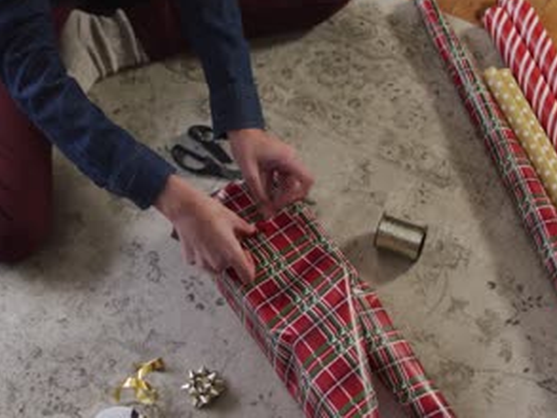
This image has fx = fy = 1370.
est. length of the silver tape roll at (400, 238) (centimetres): 7
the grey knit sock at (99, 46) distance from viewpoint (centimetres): 219
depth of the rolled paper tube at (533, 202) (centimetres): 203
